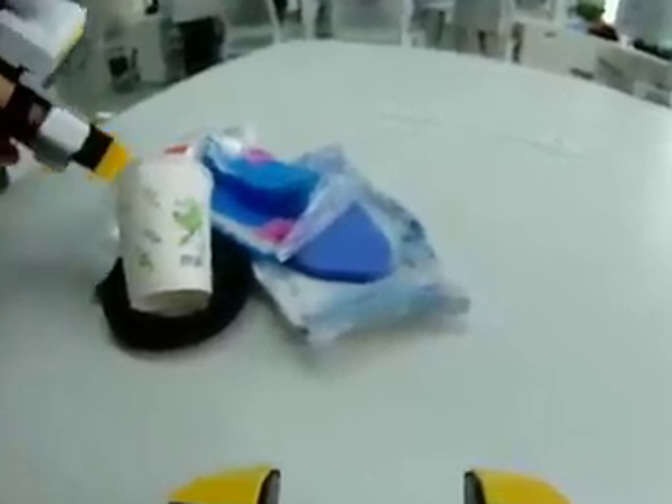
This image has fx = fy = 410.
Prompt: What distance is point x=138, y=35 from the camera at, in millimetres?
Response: 3359 mm

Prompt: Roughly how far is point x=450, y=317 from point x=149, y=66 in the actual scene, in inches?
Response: 169.0 in

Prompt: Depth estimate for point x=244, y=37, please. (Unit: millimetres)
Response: 2681 mm

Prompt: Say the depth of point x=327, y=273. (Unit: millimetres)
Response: 267 mm

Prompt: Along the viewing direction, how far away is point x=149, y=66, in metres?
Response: 3.532 m

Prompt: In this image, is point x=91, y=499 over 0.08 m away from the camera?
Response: yes

